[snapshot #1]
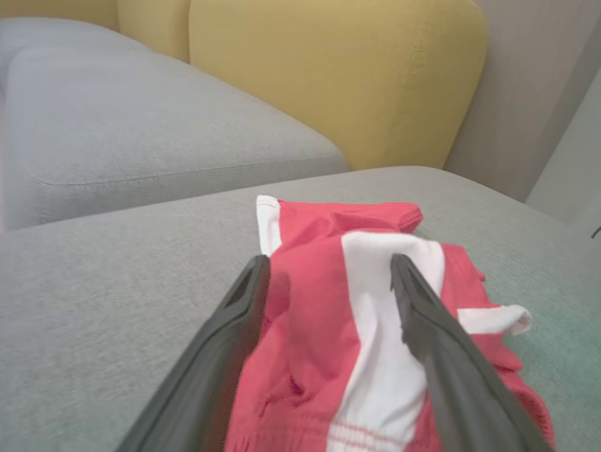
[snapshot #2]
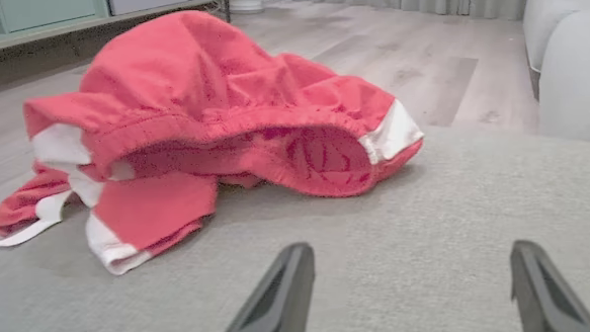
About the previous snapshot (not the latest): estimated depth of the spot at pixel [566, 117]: 751 millimeters
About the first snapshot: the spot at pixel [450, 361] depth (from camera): 65 millimeters
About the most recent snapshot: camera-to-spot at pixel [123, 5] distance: 2360 millimeters
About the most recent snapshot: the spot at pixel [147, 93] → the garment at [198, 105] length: 32 millimeters
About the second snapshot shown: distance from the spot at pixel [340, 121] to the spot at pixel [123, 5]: 2253 millimeters
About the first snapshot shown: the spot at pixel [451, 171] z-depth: 865 millimeters
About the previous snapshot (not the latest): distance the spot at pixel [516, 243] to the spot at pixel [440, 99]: 455 millimeters
